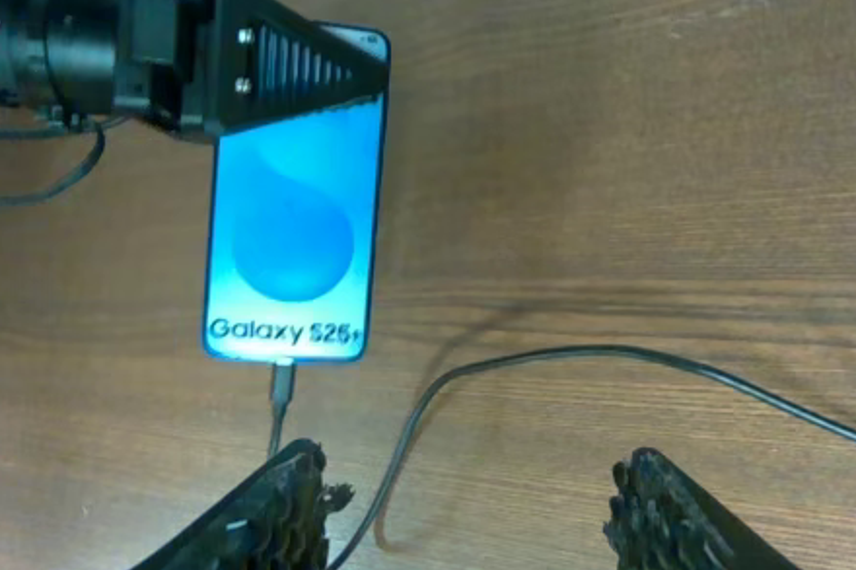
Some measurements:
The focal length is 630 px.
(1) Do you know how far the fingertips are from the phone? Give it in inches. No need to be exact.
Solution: Around 9in, I'd say.
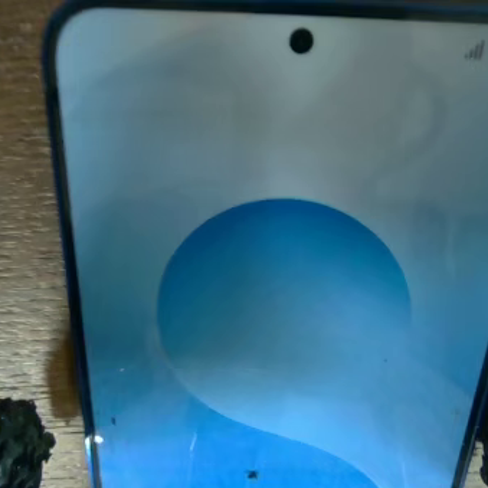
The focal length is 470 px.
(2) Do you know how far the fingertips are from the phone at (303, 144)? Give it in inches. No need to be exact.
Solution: Around 2in, I'd say.
